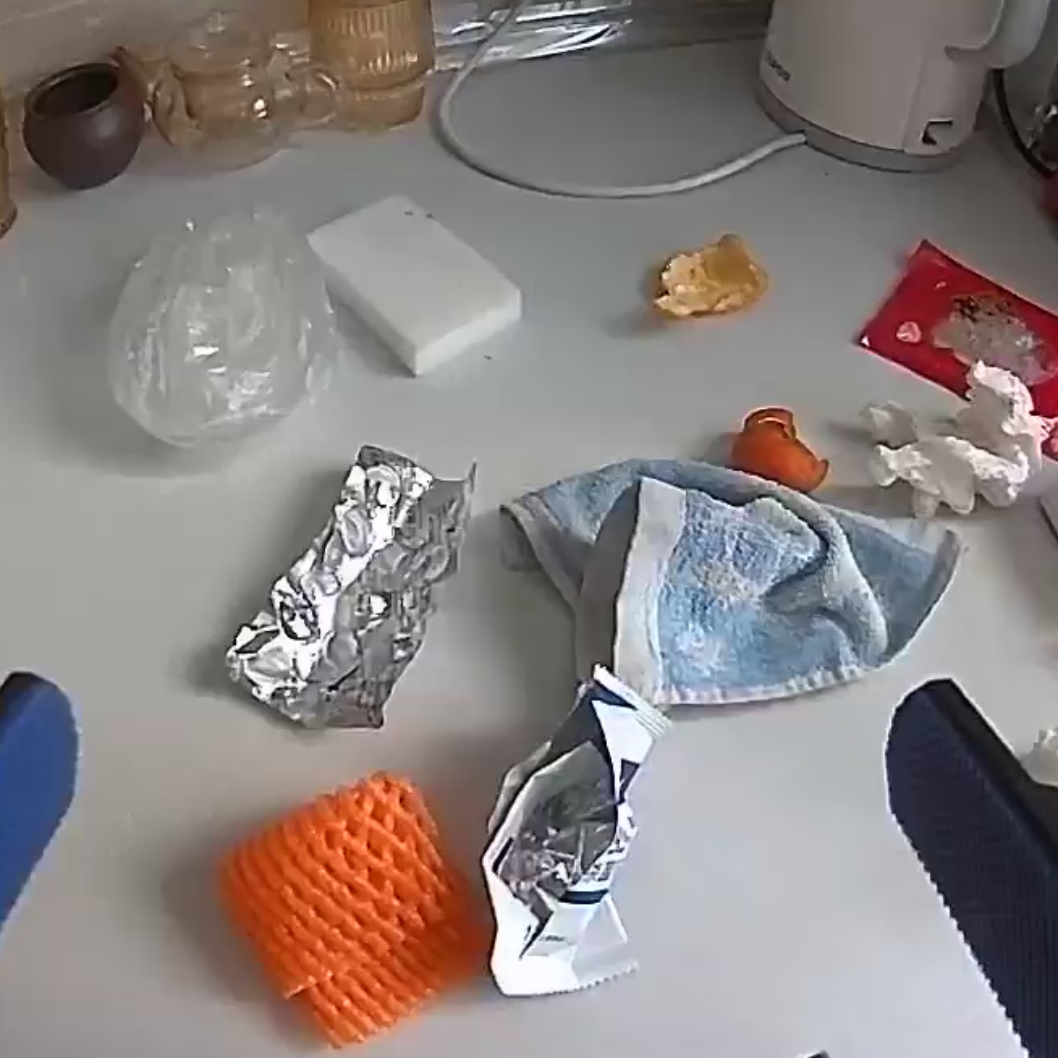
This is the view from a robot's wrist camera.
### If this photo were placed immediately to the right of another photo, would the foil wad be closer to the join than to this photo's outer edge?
yes

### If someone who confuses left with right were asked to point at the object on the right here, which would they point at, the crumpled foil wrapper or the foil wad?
the foil wad

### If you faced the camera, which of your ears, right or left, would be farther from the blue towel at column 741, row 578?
right

